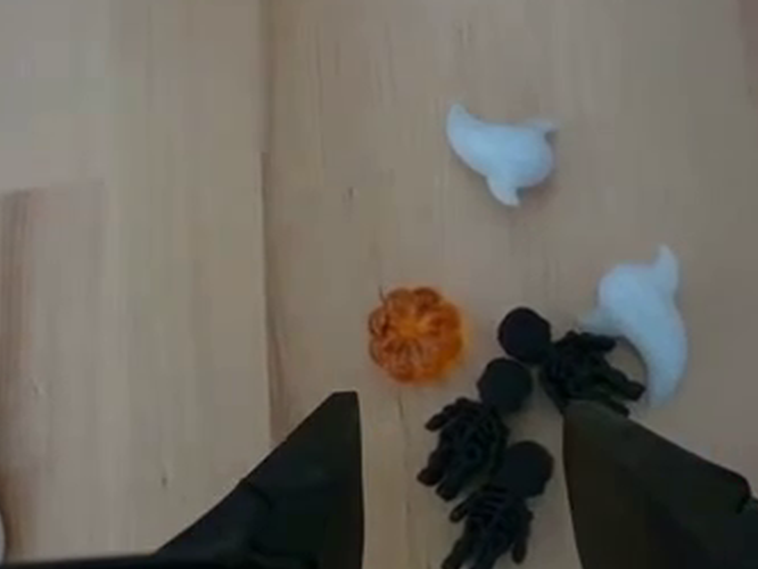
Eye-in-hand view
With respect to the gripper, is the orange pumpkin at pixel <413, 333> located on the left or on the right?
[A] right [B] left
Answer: [B]
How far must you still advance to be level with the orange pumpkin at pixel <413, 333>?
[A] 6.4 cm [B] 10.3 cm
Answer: [A]
